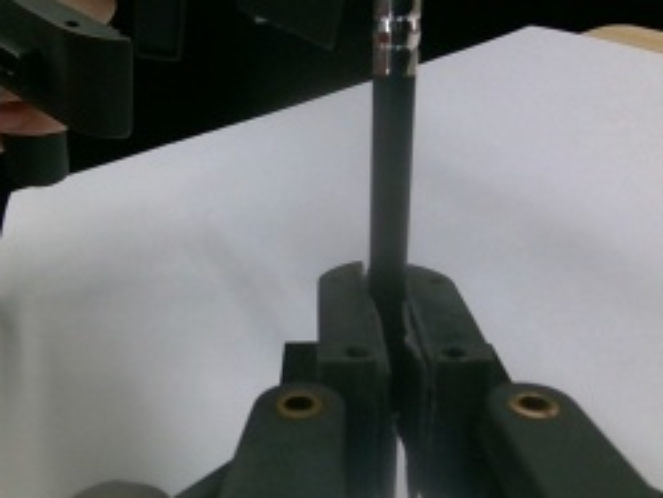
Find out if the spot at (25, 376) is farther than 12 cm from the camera yes
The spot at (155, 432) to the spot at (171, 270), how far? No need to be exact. Best guess: 12 cm.
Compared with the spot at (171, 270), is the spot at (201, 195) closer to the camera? no
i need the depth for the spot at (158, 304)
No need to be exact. The depth is 30 cm.
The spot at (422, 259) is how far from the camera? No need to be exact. Depth: 29 cm.
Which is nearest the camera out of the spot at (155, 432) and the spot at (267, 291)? The spot at (155, 432), it seems.
